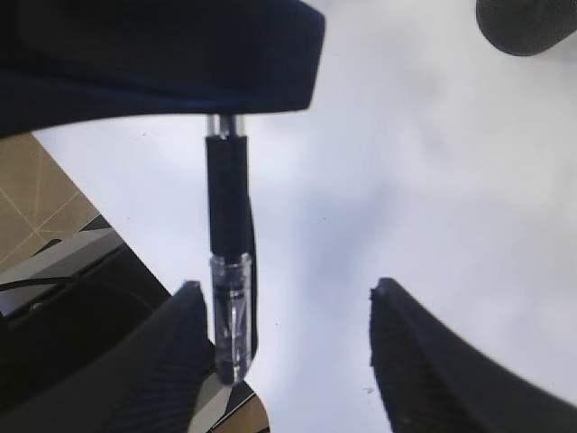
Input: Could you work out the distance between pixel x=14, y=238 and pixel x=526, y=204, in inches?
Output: 50.5 in
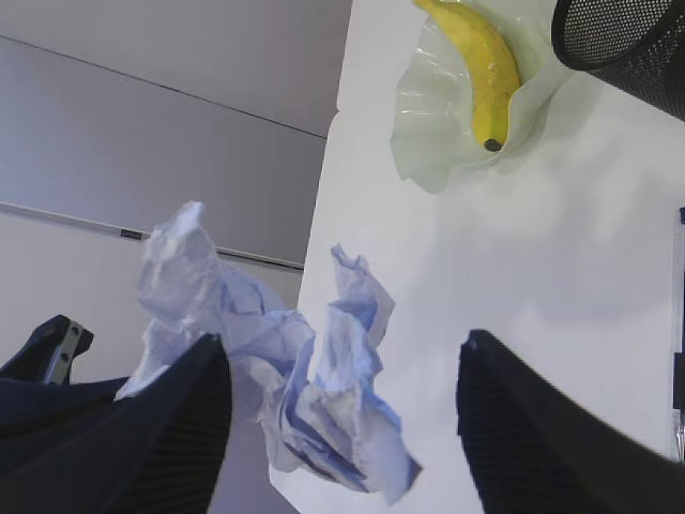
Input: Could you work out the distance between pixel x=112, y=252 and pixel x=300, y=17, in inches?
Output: 30.9 in
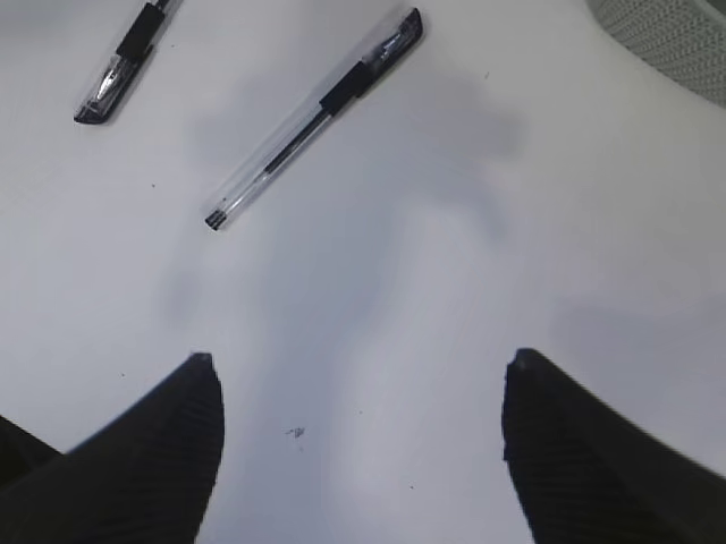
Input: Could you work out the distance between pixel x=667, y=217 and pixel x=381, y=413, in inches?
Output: 7.1 in
